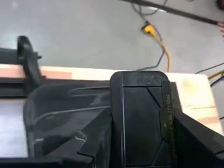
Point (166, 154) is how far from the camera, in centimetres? 8.6 centimetres
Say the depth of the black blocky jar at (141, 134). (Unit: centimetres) 8.8 centimetres
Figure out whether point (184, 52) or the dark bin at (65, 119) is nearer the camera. the dark bin at (65, 119)
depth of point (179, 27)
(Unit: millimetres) 1871 millimetres
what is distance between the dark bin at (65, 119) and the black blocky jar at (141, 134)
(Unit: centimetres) 11.1 centimetres
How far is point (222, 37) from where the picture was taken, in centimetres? 212.3 centimetres
